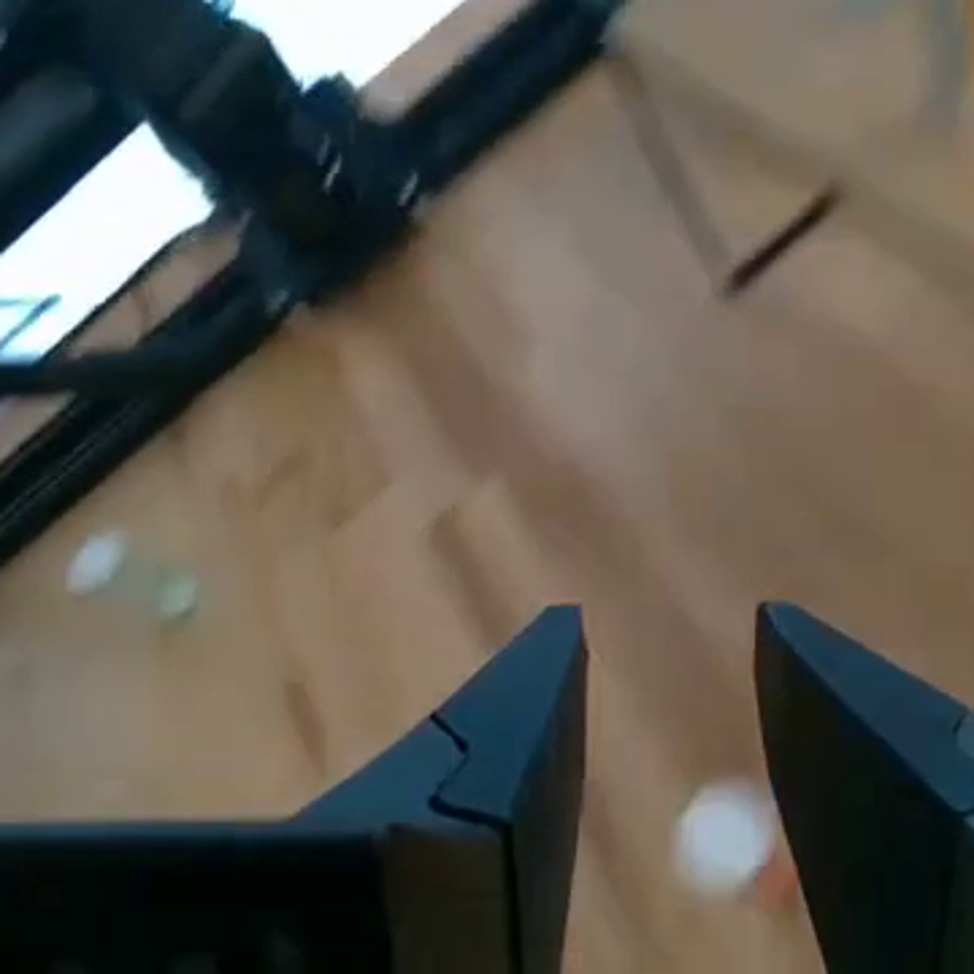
Looking at this frame, how far are the fingertips from the white cap at x=98, y=564?
0.426 m

